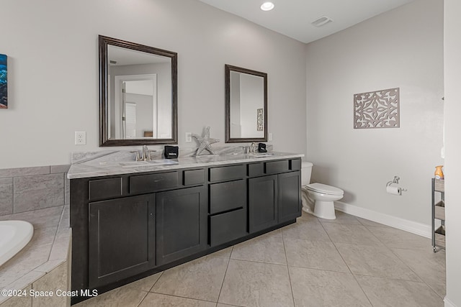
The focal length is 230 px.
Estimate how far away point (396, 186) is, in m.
2.85
